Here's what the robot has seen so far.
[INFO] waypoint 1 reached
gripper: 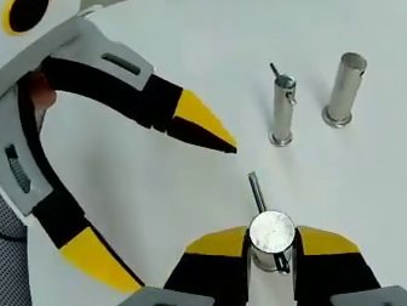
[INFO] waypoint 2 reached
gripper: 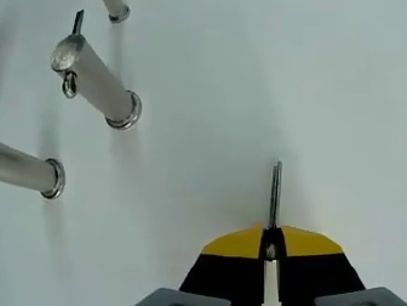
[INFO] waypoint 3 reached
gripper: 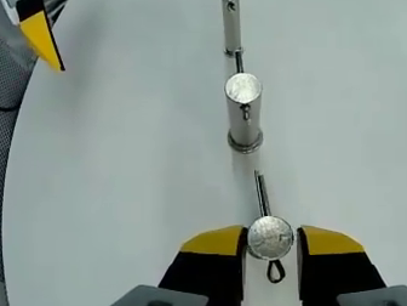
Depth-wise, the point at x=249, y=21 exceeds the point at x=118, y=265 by 6.4 cm.
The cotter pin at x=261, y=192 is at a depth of 17.1 cm.
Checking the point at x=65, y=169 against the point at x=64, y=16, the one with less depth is the point at x=65, y=169.
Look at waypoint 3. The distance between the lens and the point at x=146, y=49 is 23.8 cm.
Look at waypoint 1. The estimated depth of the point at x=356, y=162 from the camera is 17.3 cm.
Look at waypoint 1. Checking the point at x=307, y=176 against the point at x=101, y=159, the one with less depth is the point at x=307, y=176.
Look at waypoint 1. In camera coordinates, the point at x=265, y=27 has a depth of 28.3 cm.
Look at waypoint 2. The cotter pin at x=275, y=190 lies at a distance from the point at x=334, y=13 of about 13.7 cm.
